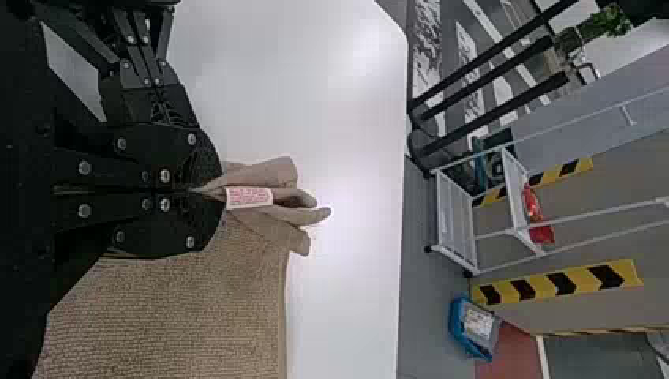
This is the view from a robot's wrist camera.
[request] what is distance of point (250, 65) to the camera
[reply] 37.8 cm
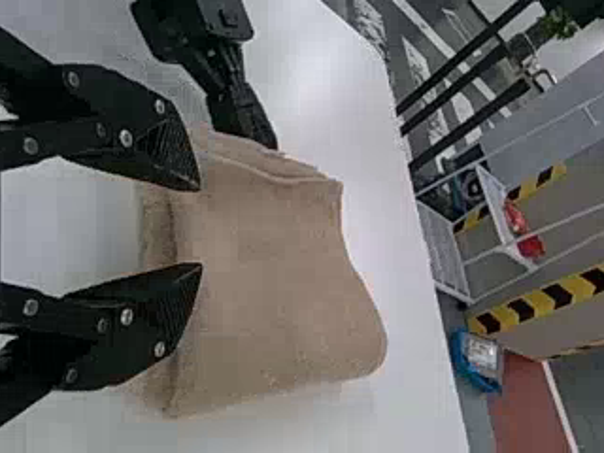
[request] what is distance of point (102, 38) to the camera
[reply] 37.6 cm
